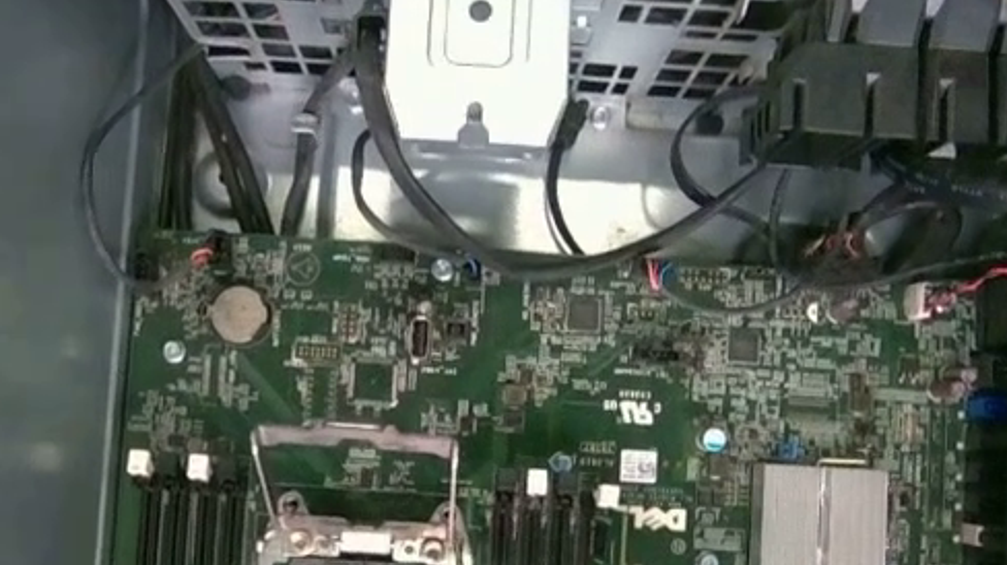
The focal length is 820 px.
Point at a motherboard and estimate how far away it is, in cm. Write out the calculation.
Pixel: (741, 477)
Edges: (118, 507), (960, 554)
Span in pixels = sqrt((960 - 118)^2 + (554 - 507)^2) = 843 px
True span: about 30.1 cm
Depth = focal length * true span / span in pixels = 820 * 30.1 / 843 = 29.3 cm
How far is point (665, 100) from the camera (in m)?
0.306
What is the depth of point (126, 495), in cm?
29.1
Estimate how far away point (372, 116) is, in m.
0.228
